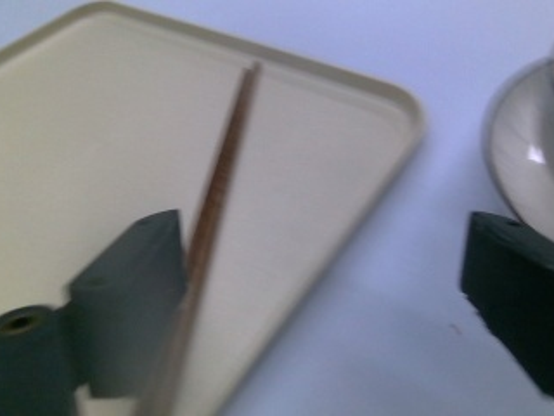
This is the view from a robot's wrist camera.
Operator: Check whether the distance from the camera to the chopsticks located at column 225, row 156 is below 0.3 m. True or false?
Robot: true
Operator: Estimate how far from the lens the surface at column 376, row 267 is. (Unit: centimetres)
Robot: 18.0 cm
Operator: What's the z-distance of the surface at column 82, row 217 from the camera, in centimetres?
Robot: 22.8 cm
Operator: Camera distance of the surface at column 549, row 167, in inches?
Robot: 6.1 in
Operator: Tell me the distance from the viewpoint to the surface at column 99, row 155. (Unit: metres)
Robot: 0.259 m
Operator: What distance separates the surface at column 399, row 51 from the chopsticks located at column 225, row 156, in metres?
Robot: 0.154 m
